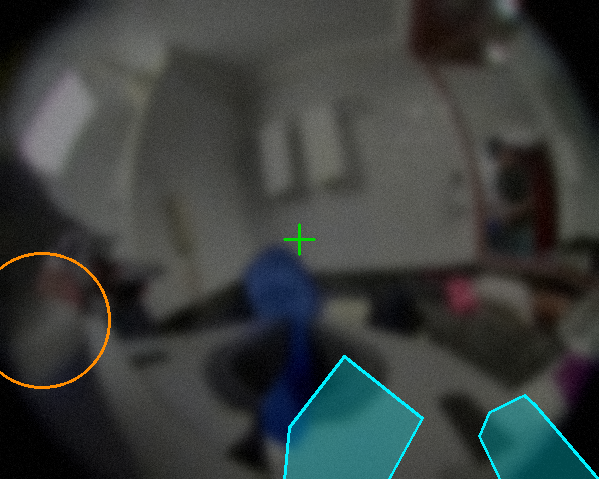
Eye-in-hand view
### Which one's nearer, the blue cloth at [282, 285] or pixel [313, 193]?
the blue cloth at [282, 285]

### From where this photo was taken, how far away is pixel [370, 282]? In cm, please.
59.0 cm

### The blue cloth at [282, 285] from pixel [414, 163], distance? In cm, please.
68.3 cm

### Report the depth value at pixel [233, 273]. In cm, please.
67.9 cm

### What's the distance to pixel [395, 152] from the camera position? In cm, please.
46.3 cm

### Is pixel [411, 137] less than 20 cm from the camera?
no

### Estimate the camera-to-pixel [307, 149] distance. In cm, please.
52.3 cm

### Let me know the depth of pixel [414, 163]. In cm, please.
44.1 cm

